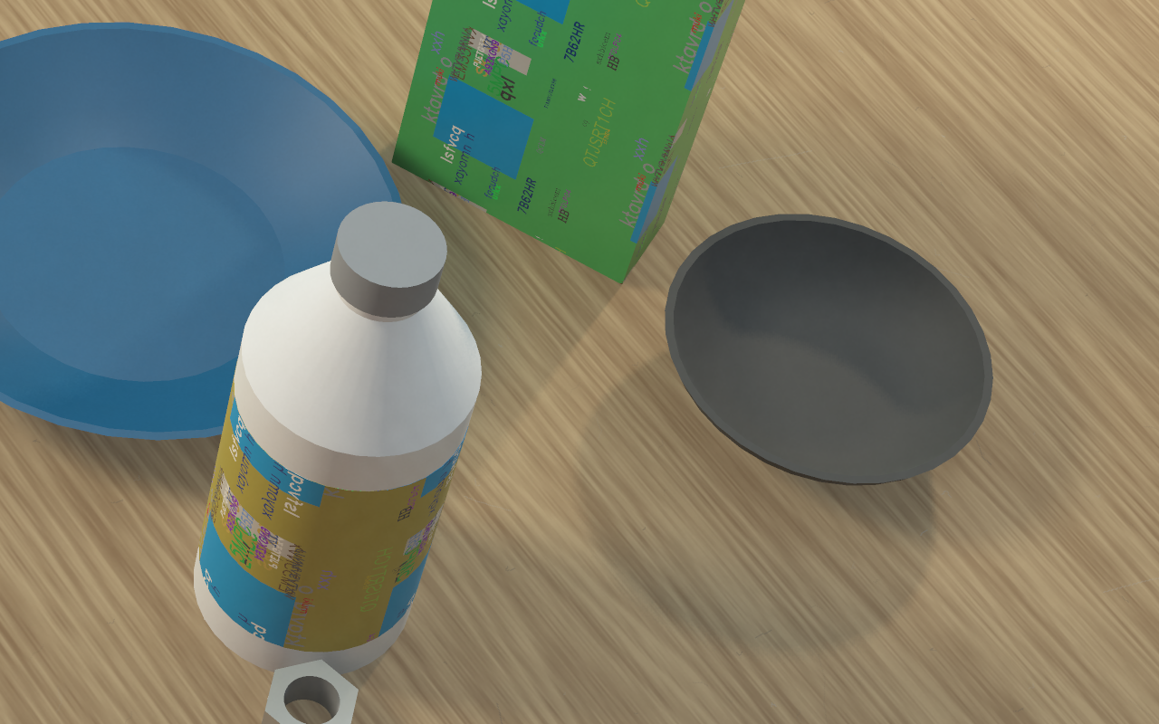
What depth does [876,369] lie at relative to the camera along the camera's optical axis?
3.465ft

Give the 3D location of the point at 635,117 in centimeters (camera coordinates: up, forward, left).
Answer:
(8.0, 100.2, -1.8)

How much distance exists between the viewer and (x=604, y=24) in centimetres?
98.1

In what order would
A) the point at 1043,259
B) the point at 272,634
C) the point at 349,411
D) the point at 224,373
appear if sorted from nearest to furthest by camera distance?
the point at 349,411, the point at 272,634, the point at 224,373, the point at 1043,259

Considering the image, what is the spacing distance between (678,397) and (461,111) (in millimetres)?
121

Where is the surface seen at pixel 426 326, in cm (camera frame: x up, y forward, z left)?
(1.0, 84.4, 4.2)

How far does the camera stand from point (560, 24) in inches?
38.96

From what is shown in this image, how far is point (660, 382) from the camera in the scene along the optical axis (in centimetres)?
103.8

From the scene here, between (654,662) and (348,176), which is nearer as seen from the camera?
(654,662)

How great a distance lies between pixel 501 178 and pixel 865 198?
14.3 centimetres

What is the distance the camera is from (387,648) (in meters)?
0.948

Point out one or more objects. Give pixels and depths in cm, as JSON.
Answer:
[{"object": "bottle", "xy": [338, 449], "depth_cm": 84.6}]

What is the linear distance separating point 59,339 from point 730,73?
0.283 meters

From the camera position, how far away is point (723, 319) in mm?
1052

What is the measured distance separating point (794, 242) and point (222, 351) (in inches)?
8.05

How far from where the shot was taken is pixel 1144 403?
1079 millimetres

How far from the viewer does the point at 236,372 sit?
870 millimetres

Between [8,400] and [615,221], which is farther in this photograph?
[615,221]
